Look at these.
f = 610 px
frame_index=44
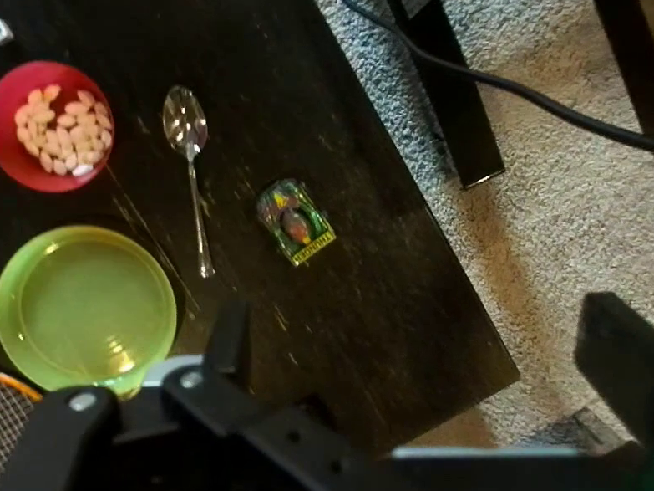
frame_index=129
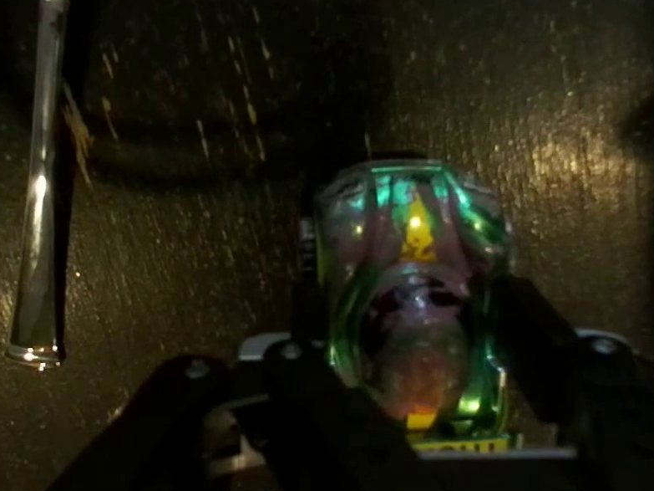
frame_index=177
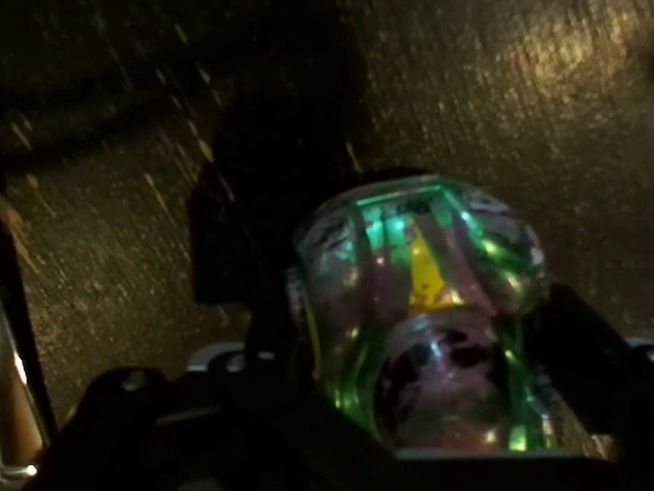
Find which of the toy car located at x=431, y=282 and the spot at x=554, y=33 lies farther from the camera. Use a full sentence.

From the camera's viewpoint, the farther of the toy car located at x=431, y=282 and the spot at x=554, y=33 is the spot at x=554, y=33.

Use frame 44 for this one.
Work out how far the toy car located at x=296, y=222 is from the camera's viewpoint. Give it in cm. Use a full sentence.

Along the camera's viewing axis, the toy car located at x=296, y=222 is 59.2 centimetres out.

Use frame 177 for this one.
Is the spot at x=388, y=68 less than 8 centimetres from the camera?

Nope.

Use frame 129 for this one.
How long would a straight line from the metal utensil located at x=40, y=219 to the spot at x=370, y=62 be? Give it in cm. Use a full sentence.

The distance of the metal utensil located at x=40, y=219 from the spot at x=370, y=62 is about 10.7 centimetres.

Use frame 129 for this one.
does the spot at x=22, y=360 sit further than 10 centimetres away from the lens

Yep.

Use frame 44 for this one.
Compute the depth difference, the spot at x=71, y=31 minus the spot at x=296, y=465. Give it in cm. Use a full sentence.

The spot at x=71, y=31 is farther from the camera than the spot at x=296, y=465 by 51.6 centimetres.

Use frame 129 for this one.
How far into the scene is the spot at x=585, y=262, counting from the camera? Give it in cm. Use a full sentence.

The distance between the camera and the spot at x=585, y=262 comes out to 19.8 centimetres.

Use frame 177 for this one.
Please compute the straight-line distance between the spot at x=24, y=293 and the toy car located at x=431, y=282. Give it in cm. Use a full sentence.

Going straight from the spot at x=24, y=293 to the toy car located at x=431, y=282 covers 10.1 centimetres.

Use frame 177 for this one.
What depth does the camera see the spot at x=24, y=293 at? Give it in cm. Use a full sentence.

The camera depth at the spot at x=24, y=293 is 15.2 centimetres.

